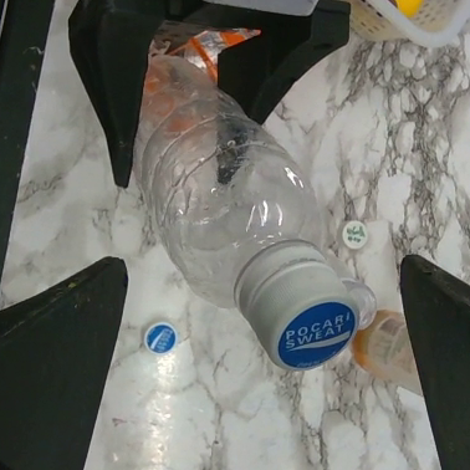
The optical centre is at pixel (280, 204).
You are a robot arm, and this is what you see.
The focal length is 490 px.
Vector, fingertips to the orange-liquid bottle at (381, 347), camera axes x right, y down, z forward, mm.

(97, 110, 291)

